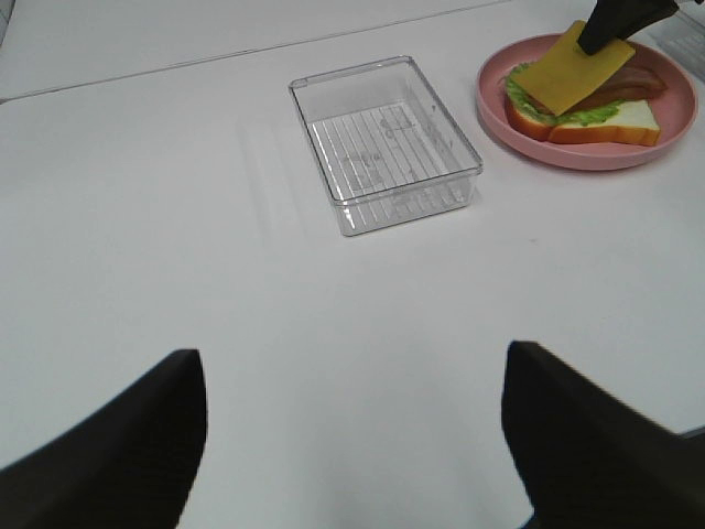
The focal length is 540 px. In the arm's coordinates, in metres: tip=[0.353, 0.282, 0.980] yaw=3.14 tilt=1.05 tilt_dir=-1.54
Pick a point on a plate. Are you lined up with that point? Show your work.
Plate: pixel (573, 154)
Going straight down, the gripper lands: below the picture
Error right in the picture ≈ 0.194 m
Error up in the picture ≈ 0.319 m
Picture right, in the arm's axes = (cos(yaw), sin(yaw)) = (cos(3.14), sin(3.14)) = (-1.000, 0.002)
Picture up, in the arm's axes = (-sin(yaw), cos(yaw)) = (-0.002, -1.000)
Move = error right × picture right + error up × picture up = 0.194 × (-1.000, 0.002) + 0.319 × (-0.002, -1.000) = (-0.195, -0.319) m
Target = tip + move = (0.353, 0.282) + (-0.195, -0.319) = (0.158, -0.037) m
Distance to move = √((-0.195)² + (-0.319)²) = 0.374 m
Lined up (within 0.02 m)? 0.374 ≥ 0.02, so no
